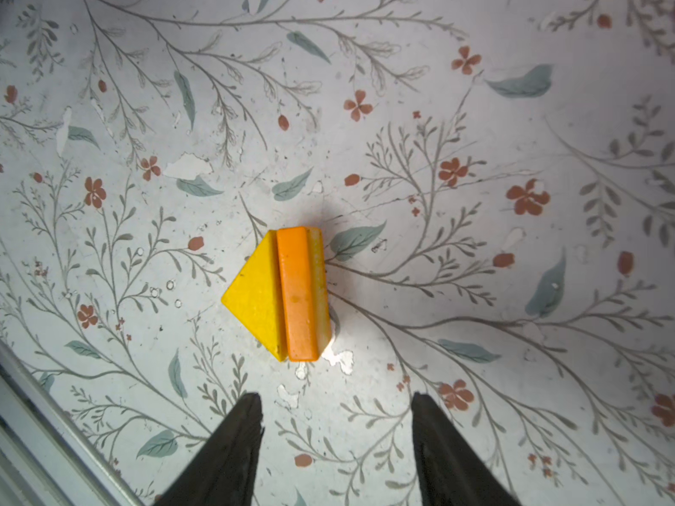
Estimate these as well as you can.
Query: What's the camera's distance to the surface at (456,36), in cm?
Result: 13.8
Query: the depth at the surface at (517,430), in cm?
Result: 14.0
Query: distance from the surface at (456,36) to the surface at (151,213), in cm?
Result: 19.5
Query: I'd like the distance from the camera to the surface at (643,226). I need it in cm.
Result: 12.6
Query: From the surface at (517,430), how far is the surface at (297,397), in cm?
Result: 11.2
